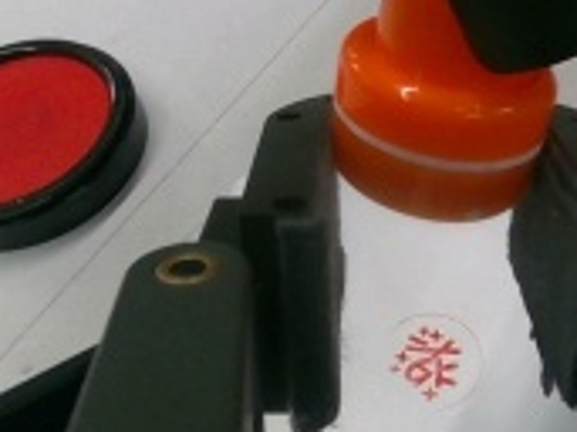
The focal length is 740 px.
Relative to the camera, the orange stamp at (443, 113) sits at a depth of 3.1 inches.
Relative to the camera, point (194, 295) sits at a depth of 2.9 inches.
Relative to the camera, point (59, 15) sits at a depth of 10.3 inches.
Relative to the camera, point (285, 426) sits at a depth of 6.5 inches.
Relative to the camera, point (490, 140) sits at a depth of 3.1 inches.
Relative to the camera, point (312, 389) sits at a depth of 3.2 inches.
